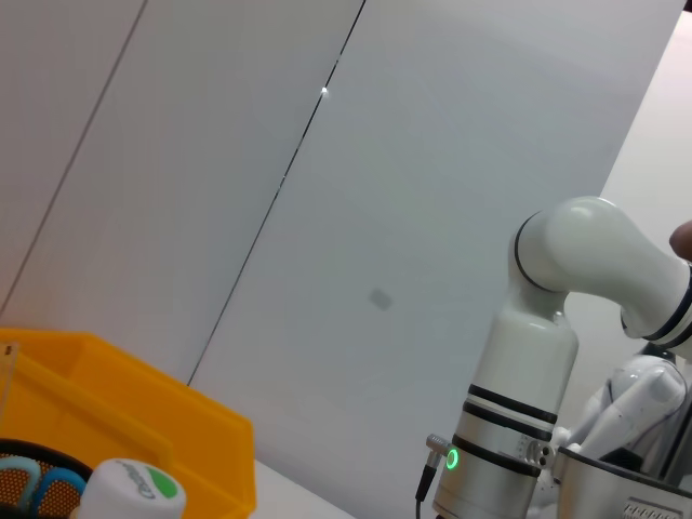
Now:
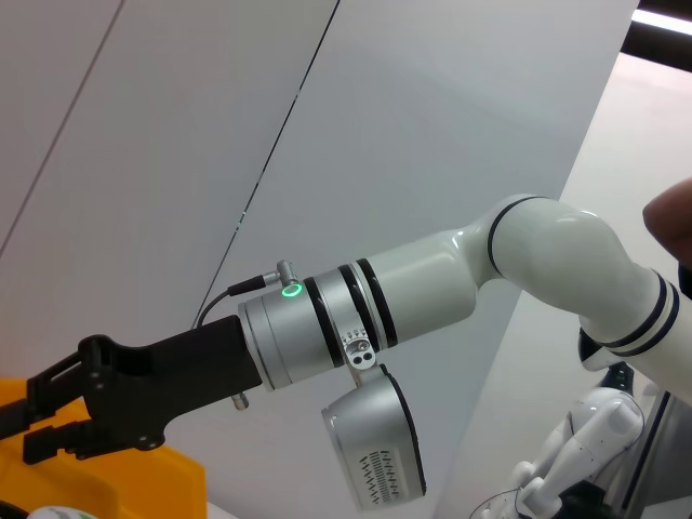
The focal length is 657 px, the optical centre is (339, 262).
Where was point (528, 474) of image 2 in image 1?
[564, 439]
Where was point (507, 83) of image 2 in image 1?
[564, 36]
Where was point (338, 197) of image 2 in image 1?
[384, 155]
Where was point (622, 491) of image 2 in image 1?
[660, 459]
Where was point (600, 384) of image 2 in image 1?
[642, 351]
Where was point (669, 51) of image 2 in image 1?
out of view
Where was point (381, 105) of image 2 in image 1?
[430, 59]
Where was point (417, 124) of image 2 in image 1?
[468, 80]
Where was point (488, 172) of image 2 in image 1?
[541, 130]
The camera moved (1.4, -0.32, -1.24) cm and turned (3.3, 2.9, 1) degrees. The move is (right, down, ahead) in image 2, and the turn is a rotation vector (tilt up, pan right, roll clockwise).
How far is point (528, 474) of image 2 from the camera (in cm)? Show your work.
Same point in image 1: (564, 439)
Lens distortion: small
Corrected for the turn = (564, 439) rotated by (-3.3, -2.9, -1) degrees = (534, 473)
Shift in x = 534 - 528 = 6 px, too small to triangulate
Depth by eye ≈ 203.4 cm
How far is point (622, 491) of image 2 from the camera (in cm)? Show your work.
Same point in image 1: (660, 459)
Lens distortion: small
Corrected for the turn = (660, 459) rotated by (-3.3, -2.9, -1) degrees = (629, 490)
Shift in x = 629 - 622 = 7 px, too small to triangulate
Depth by eye ≈ 191.5 cm
